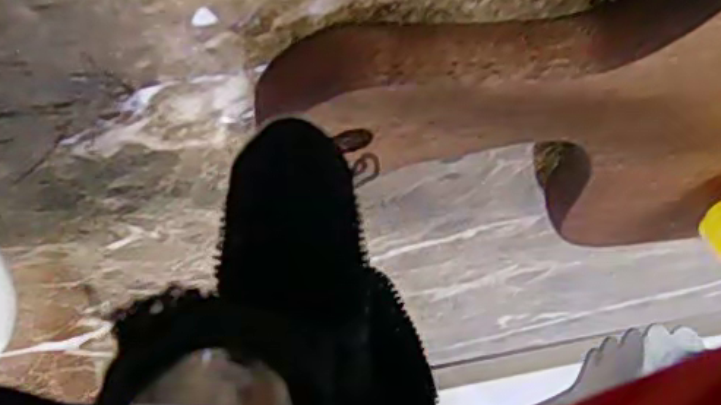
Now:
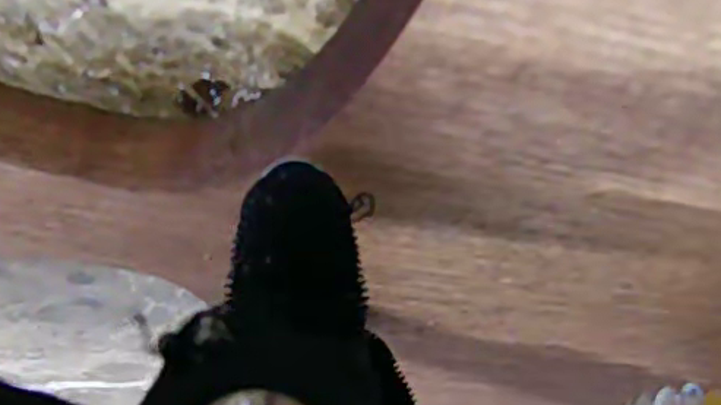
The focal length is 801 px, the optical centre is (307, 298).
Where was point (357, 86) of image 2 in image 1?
out of view
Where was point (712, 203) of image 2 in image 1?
out of view
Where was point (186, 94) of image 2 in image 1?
out of view
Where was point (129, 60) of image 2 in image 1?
out of view
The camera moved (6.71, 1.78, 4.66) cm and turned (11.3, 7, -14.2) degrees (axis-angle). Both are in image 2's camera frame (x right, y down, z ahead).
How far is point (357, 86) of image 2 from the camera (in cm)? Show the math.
Same point in image 1: out of view, so can't triangulate
Depth by eye ≈ 11.0 cm
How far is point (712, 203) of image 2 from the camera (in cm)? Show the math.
Same point in image 1: out of view, so can't triangulate
Depth by eye ≈ 13.4 cm
